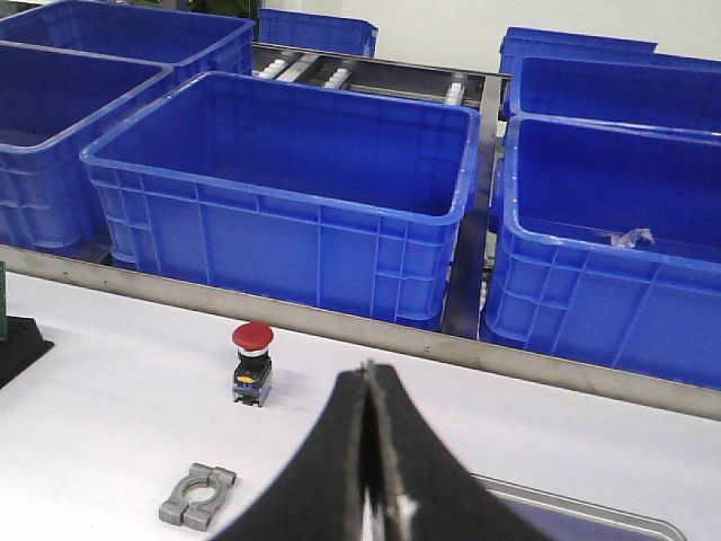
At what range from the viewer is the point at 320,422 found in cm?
9.1

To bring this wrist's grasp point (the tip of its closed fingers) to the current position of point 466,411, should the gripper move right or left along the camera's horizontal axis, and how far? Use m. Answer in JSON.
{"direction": "right", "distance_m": 0.107}

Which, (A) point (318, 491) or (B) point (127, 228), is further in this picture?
(B) point (127, 228)

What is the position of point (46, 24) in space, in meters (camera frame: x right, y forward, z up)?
(-0.618, 1.114, 0.464)

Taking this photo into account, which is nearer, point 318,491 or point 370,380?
point 318,491

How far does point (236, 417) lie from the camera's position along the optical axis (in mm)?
529

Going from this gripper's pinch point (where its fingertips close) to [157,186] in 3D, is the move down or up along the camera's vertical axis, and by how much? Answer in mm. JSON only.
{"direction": "up", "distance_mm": 109}

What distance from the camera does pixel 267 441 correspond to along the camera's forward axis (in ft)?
1.661

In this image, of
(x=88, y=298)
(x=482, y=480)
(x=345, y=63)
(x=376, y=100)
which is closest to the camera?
(x=482, y=480)

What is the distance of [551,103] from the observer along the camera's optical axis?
1.024 meters

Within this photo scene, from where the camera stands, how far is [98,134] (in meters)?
0.699

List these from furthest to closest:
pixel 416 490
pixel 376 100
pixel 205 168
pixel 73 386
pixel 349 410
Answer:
pixel 205 168 → pixel 376 100 → pixel 73 386 → pixel 349 410 → pixel 416 490

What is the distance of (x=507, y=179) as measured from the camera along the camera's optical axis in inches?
24.26

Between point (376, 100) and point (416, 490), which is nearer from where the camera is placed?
point (416, 490)

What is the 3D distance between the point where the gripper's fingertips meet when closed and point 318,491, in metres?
0.046

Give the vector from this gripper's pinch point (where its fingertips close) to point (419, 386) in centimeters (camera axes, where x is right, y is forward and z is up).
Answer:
(6.3, 47.1, -10.4)

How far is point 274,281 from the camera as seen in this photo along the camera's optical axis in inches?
25.41

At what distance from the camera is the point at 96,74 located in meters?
0.892

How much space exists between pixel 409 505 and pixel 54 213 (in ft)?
2.336

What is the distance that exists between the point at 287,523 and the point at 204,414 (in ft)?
1.638

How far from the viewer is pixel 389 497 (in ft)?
0.235

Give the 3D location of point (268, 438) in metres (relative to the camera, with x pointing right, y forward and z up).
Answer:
(-0.081, 0.508, -0.165)

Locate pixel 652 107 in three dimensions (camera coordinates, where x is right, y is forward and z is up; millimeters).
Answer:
(524, 992, 265)

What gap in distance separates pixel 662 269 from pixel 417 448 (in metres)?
0.509

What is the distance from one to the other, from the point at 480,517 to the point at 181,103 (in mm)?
802

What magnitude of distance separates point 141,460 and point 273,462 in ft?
0.365

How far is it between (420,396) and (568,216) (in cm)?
40.8
